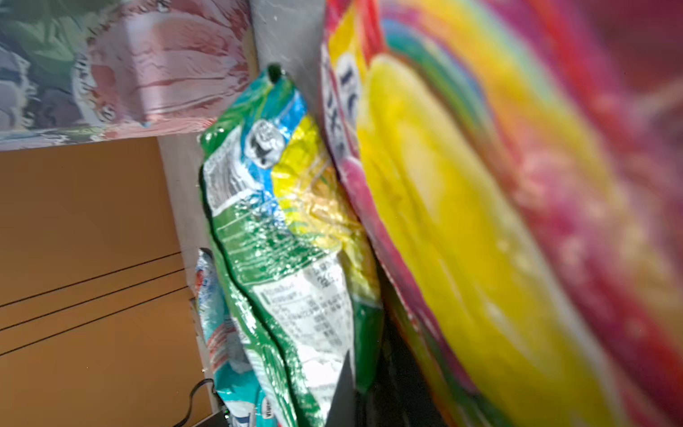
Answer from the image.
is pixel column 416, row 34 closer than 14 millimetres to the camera Nope.
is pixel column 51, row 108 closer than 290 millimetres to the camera Yep.
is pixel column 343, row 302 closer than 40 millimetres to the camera Nope.
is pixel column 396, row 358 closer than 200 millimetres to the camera Yep.
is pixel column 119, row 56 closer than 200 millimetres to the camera Yep.
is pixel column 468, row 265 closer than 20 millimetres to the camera Nope.
